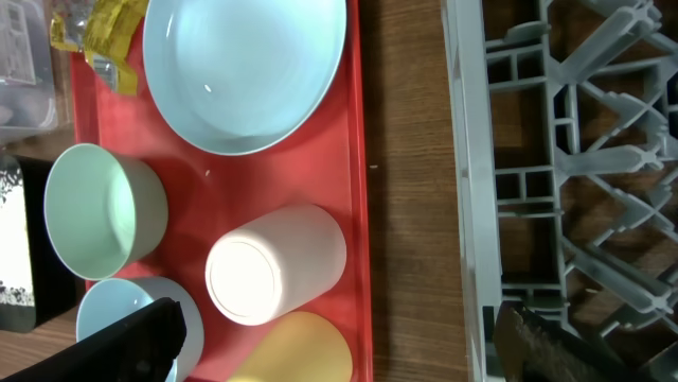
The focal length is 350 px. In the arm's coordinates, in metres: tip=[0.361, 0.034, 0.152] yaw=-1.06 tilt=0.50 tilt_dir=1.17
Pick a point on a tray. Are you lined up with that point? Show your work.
Tray: pixel (225, 190)
Where the gripper would land: (408, 231)
Offset right in the picture: about -0.159 m
Offset up in the picture: about 0.026 m
Picture right, in the arm's axes = (cos(yaw), sin(yaw)) = (cos(-1.06), sin(-1.06)) = (0.489, -0.872)
Picture up, in the arm's axes = (-sin(yaw), cos(yaw)) = (0.872, 0.489)
Move = offset right * picture right + offset up * picture up = -0.159 * (0.489, -0.872) + 0.026 * (0.872, 0.489) = (-0.055, 0.151) m
Target = tip + move = (0.361, 0.034) + (-0.055, 0.151) = (0.306, 0.185) m
Distance to move = sqrt((-0.055)^2 + 0.151^2) = 0.161 m
Lined up (within 0.02 m)? 0.161 >= 0.02, so no
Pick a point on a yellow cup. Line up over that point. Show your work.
Yellow cup: pixel (302, 353)
Where the gripper would land: (408, 231)
Offset right in the picture: about -0.064 m
Offset up in the picture: about -0.082 m
Picture right, in the arm's axes = (cos(yaw), sin(yaw)) = (cos(-1.06), sin(-1.06)) = (0.489, -0.872)
Picture up, in the arm's axes = (-sin(yaw), cos(yaw)) = (0.872, 0.489)
Move = offset right * picture right + offset up * picture up = -0.064 * (0.489, -0.872) + (-0.082) * (0.872, 0.489) = (-0.103, 0.016) m
Target = tip + move = (0.361, 0.034) + (-0.103, 0.016) = (0.258, 0.050) m
Distance to move = sqrt((-0.103)^2 + 0.016^2) = 0.104 m
Lined up before moving (within 0.02 m)? 0.104 >= 0.02, so no
